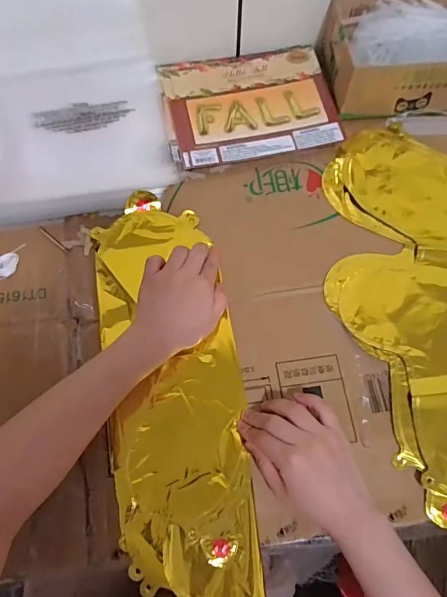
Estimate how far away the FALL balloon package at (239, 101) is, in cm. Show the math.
Edge pixels: (168, 119), (329, 93)
True size ≈ 20.9 cm
Size in pixels = sqrt((329 - 168)^2 + (119 - 93)^2) = 163 px
Focal length ≈ 420 px
Distance = focal length * true size / size in pixels = 420 * 20.9 / 163 = 53.9 cm
